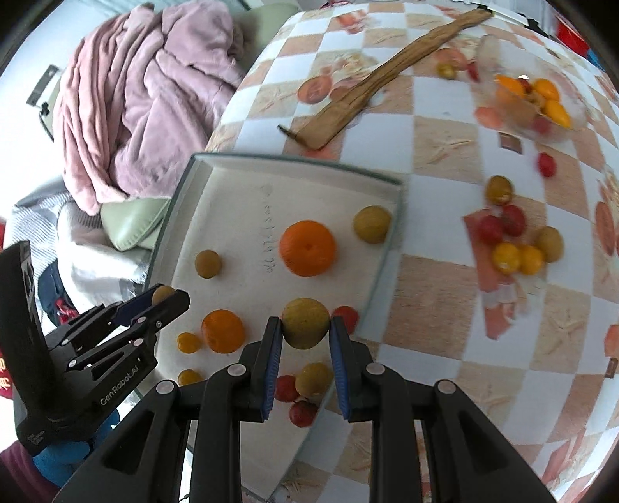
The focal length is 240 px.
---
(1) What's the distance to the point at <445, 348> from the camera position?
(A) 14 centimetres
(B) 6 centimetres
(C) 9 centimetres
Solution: A
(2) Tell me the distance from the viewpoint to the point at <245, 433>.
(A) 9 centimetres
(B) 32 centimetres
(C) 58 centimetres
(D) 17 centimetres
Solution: D
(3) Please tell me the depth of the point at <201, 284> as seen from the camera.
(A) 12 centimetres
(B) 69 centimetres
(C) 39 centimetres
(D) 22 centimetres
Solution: D
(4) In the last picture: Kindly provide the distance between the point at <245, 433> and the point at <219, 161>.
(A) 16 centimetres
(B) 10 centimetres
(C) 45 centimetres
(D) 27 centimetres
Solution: D
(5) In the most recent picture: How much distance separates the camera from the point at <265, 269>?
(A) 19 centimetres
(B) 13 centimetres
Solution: A
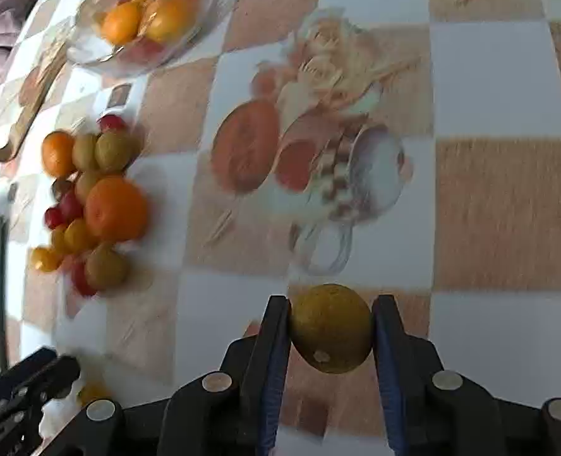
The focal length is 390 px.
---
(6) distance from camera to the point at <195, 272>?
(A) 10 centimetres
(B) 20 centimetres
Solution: B
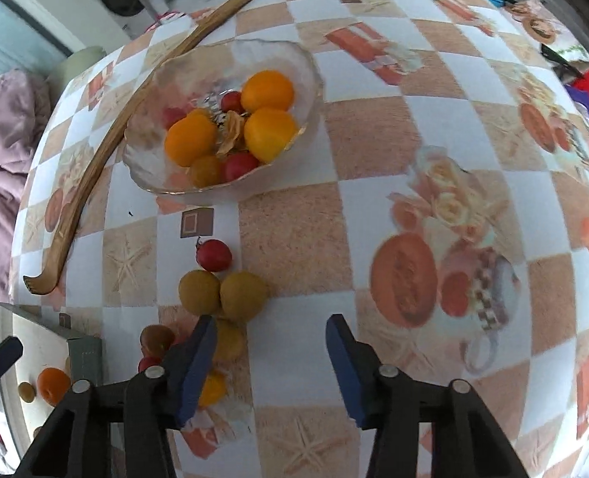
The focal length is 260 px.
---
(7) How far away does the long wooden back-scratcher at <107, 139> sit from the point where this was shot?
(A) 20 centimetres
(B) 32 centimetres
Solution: A
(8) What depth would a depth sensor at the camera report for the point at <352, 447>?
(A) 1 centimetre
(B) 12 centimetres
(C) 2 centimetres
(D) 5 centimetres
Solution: B
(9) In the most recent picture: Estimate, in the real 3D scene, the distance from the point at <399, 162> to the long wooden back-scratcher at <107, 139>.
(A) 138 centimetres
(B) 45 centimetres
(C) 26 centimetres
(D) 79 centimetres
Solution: C
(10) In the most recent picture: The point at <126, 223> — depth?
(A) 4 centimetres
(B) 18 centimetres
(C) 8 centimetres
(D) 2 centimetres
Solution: B
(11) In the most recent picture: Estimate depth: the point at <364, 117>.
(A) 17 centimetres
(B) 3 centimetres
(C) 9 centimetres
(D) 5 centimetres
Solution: A
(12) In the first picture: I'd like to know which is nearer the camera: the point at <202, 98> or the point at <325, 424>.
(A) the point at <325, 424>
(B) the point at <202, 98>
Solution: A
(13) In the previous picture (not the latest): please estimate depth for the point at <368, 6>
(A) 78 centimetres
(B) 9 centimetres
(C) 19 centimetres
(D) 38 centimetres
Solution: C
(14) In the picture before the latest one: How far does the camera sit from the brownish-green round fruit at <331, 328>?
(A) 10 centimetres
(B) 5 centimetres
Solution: A
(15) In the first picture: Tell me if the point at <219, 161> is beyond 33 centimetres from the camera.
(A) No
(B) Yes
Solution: A
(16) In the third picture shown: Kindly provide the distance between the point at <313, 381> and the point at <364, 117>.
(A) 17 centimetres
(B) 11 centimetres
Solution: A
